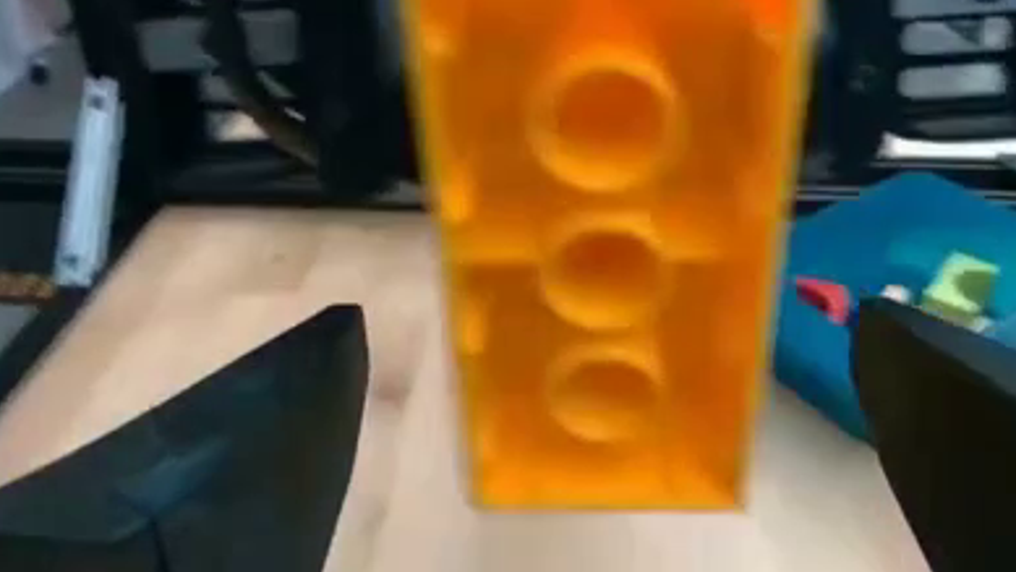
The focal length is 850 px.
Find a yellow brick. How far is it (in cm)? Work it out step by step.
Pixel: (602, 197)
Edge pixels: (429, 201), (792, 201)
Apparent size = 792 − 429 = 363 px
Real size ≈ 3.2 cm
Distance from the camera = focal length × real size ÷ apparent size = 850 × 3.2 ÷ 363 = 7.5 cm
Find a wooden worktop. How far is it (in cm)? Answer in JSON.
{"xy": [400, 505], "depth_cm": 42.6}
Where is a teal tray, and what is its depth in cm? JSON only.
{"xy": [897, 231], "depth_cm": 59.5}
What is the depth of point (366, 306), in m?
0.565
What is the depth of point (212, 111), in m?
0.754
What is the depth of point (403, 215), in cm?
66.6
